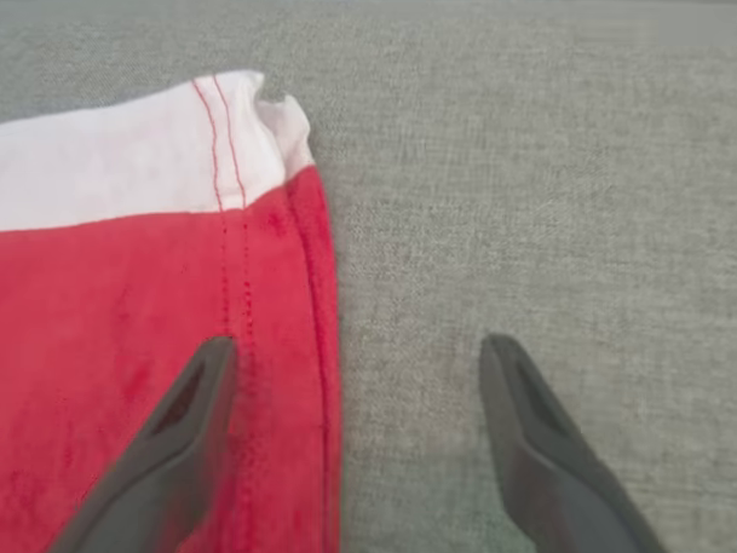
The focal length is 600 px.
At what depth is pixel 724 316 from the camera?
0.115 meters

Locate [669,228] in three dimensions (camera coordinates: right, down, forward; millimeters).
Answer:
(63, -10, 126)

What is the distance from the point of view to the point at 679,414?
0.107m

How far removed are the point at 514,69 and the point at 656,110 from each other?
3.7cm

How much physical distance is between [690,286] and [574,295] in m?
0.022

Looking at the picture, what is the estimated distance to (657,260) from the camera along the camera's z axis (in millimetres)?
123

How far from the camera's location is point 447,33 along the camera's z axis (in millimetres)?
176

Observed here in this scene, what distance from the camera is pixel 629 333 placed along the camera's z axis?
0.115 m

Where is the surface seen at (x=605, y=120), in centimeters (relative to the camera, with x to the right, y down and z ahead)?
(5.7, -3.7, 14.6)

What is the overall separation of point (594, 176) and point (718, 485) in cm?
6.9

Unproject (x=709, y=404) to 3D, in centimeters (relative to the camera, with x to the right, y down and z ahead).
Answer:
(6.1, 2.3, 10.7)

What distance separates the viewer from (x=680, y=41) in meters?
0.158

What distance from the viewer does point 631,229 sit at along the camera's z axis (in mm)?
127

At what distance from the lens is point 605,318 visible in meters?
0.117

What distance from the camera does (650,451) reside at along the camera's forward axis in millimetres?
104
